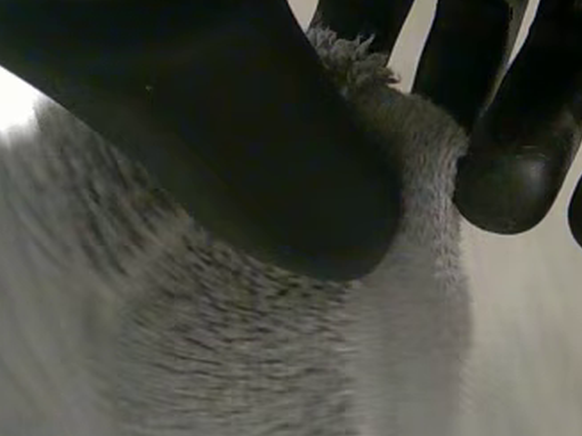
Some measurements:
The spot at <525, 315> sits 0.627 m from the camera.
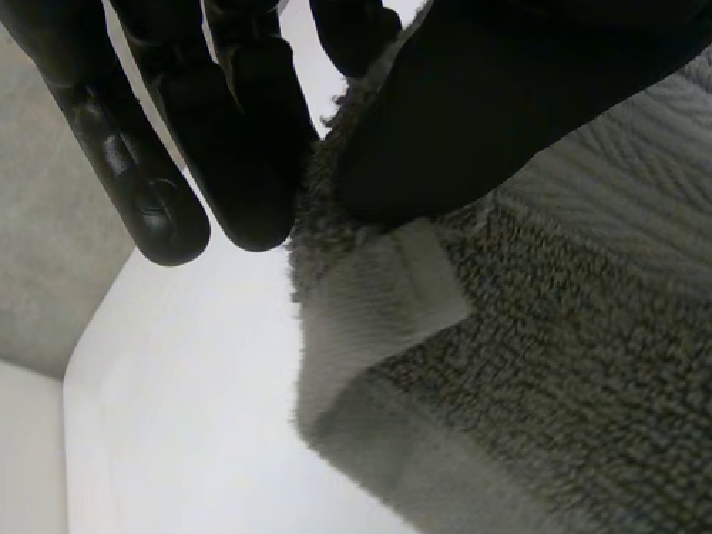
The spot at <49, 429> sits 0.529 m from the camera.
